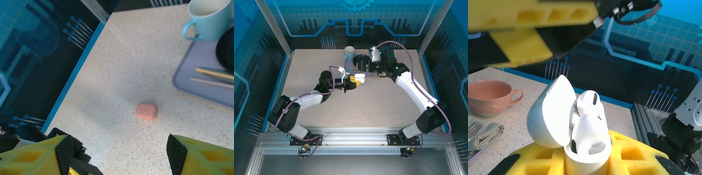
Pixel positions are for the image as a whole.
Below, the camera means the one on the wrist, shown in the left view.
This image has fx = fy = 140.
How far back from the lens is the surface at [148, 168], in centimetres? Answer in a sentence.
The surface at [148, 168] sits 34.8 centimetres from the camera.

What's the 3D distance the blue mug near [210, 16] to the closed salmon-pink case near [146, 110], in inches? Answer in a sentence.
The vector from the blue mug near [210, 16] to the closed salmon-pink case near [146, 110] has a length of 10.1 inches.

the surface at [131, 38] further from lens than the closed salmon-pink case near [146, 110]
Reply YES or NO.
YES

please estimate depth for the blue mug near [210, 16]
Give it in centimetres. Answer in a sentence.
From where the picture was taken, the blue mug near [210, 16] is about 29.2 centimetres away.

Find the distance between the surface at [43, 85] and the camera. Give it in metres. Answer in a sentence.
Measured from the camera, the surface at [43, 85] is 0.685 metres away.

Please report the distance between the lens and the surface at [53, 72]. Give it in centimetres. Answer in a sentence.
The surface at [53, 72] sits 70.0 centimetres from the camera.

